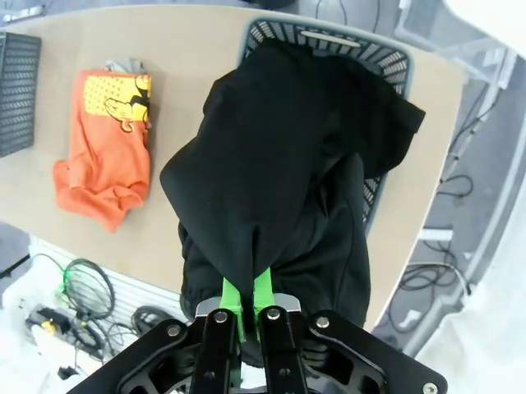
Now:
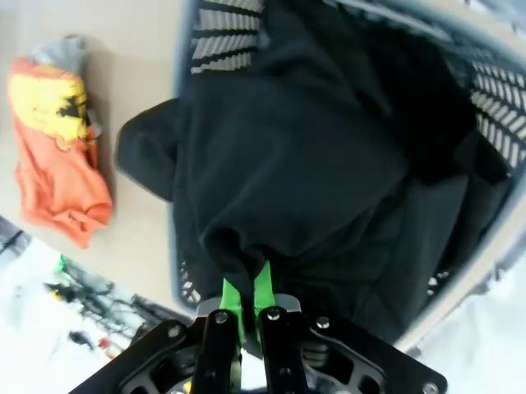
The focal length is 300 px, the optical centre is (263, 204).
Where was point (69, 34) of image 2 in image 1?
[131, 58]
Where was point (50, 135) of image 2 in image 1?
[118, 118]
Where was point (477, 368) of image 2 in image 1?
[468, 375]
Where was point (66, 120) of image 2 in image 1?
[137, 106]
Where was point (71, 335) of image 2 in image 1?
[62, 371]
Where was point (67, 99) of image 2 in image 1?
[140, 92]
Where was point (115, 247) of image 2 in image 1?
[139, 232]
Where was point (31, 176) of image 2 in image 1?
[84, 159]
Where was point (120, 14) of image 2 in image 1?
[175, 48]
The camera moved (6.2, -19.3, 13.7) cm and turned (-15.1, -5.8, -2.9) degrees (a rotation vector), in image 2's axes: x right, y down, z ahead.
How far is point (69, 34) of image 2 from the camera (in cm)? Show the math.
In image 1: (131, 58)
Lens distortion: too large to triangulate
Estimated depth ≈ 28.3 cm
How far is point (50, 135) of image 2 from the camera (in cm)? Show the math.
In image 1: (118, 118)
Lens distortion: too large to triangulate
Estimated depth ≈ 29.3 cm
